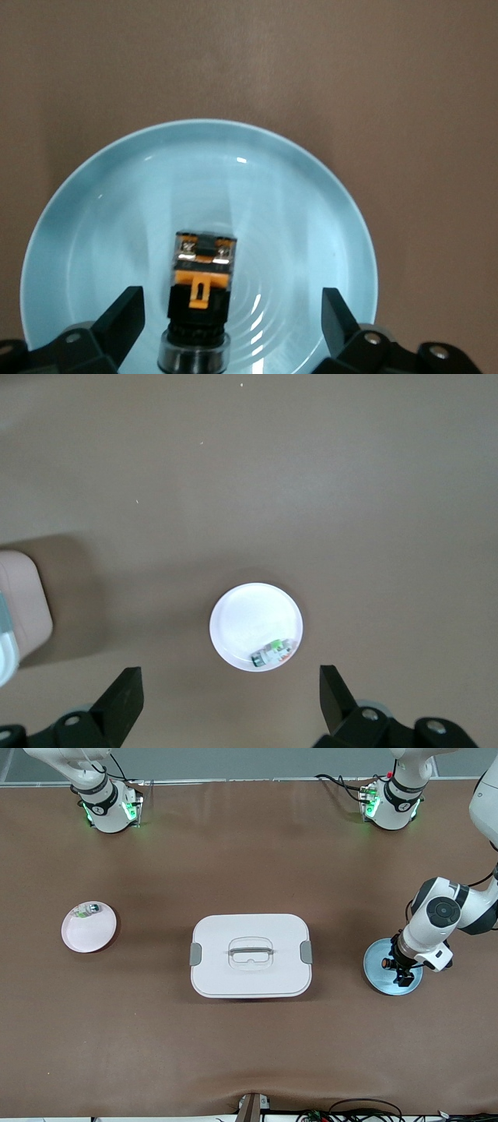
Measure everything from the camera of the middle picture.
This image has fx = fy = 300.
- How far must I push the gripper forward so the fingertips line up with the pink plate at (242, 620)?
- 435 mm
